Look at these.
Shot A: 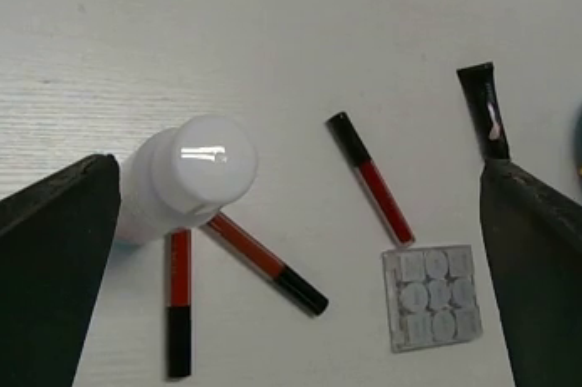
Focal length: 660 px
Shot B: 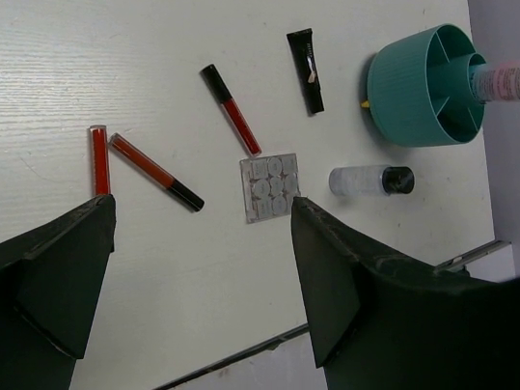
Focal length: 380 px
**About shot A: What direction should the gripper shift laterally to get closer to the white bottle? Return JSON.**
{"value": "left"}

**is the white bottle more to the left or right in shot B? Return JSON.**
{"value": "right"}

